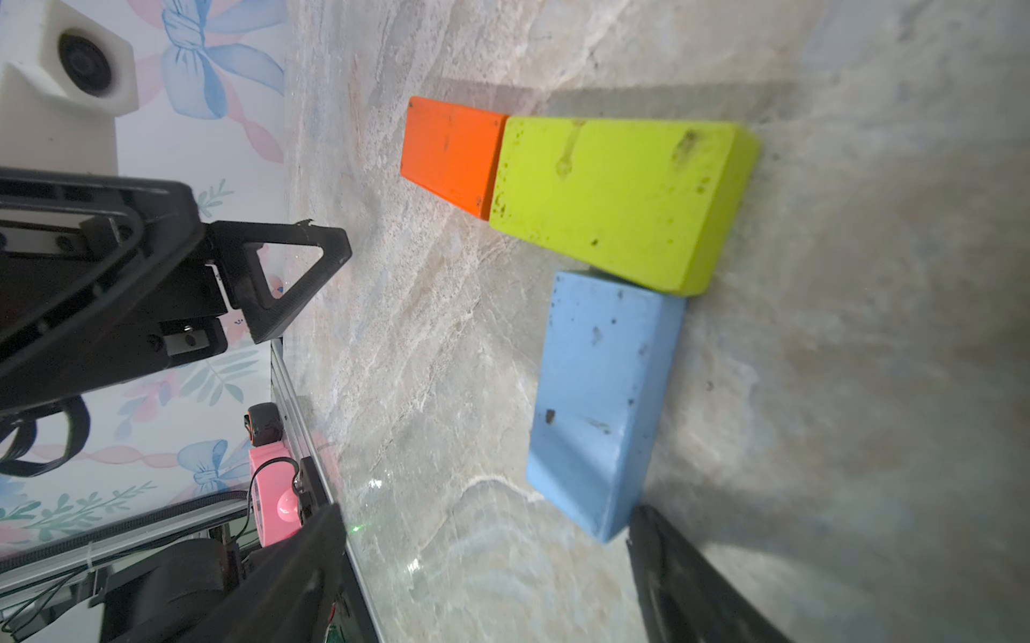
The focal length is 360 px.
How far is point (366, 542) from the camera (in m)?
0.27
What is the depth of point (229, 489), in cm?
60.2
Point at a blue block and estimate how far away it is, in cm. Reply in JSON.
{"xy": [603, 401], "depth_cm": 8.7}
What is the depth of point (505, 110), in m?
0.12
